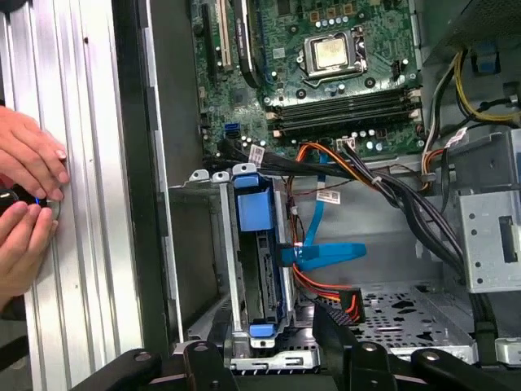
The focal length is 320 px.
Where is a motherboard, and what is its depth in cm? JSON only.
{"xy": [294, 72], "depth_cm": 36.6}
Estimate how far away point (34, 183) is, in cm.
40.9
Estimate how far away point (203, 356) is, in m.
0.104
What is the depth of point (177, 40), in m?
0.332
